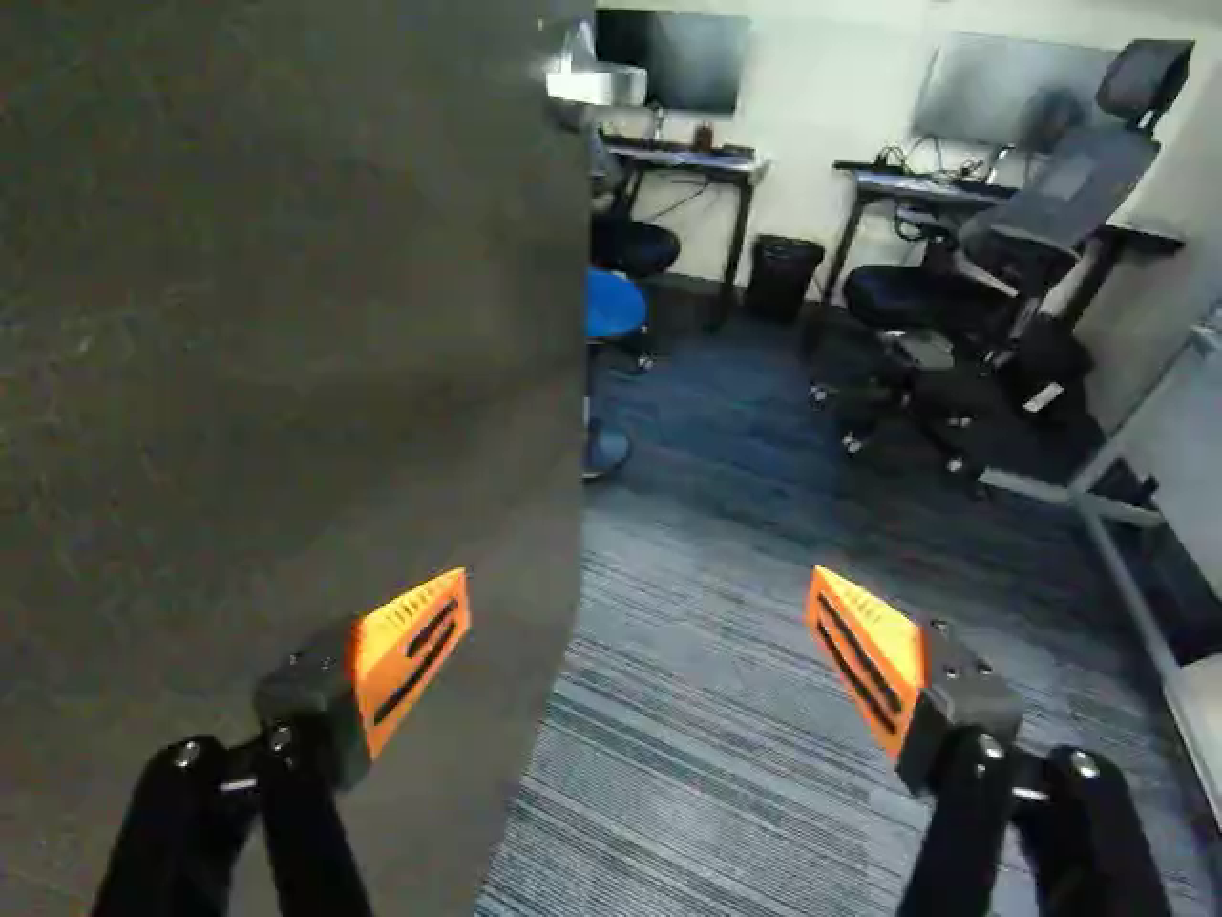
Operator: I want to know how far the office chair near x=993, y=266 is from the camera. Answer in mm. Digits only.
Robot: 1447
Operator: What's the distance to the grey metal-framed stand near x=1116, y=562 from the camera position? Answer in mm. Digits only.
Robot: 1241
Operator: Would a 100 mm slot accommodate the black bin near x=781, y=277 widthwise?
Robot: no
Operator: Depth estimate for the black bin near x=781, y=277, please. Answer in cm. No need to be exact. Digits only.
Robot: 248
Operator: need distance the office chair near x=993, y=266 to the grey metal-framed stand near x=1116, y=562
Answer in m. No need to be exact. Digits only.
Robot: 0.96
